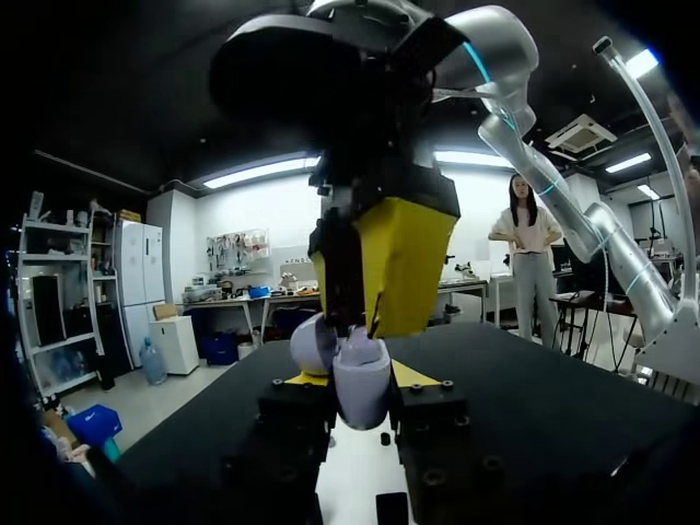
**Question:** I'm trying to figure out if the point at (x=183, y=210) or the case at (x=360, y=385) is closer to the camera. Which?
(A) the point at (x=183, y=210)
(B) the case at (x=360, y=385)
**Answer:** B

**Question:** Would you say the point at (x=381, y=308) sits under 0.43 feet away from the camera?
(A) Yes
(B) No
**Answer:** A

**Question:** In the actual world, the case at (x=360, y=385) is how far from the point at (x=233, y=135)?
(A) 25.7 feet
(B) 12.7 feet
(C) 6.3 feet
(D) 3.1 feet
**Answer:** B

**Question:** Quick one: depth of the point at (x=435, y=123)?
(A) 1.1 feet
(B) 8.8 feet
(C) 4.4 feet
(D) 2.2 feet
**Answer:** B

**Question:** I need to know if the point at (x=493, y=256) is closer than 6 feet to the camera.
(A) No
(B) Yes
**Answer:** A

